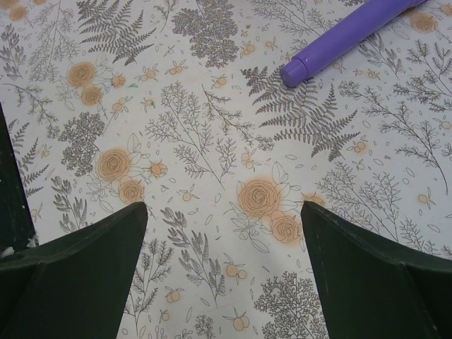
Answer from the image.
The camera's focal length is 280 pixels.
forward reach from fingertips to the marker at (x=376, y=13) - 0.26 metres
the marker at (x=376, y=13) L/R of the fingertips - Right
